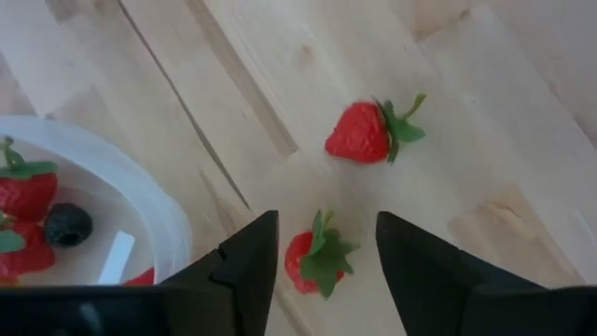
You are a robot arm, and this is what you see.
Q: Give the depth of the strawberry located at (317, 264) relative to the camera. Measure in millimeters. A rough figure will do. Digits only.
A: 141
Q: Find the distance between the spot at (405, 41) and the camera. Measure in millimeters. A rough figure will do. Digits only.
A: 170
Q: Depth check: which is nearer the camera, the spot at (266, 227) or the dark ball located at (68, 224)?
A: spot at (266, 227)
